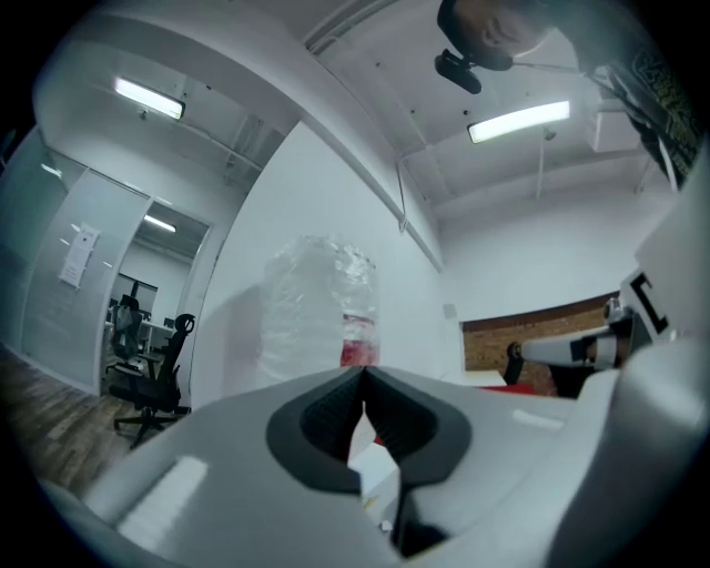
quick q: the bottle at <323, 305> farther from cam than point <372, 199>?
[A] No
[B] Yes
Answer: [A]
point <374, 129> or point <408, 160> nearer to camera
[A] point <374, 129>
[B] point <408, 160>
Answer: [A]
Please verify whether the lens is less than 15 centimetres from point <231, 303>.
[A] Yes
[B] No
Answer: [B]
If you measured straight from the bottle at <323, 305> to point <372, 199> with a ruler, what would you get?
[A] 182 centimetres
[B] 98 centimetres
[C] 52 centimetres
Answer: [B]
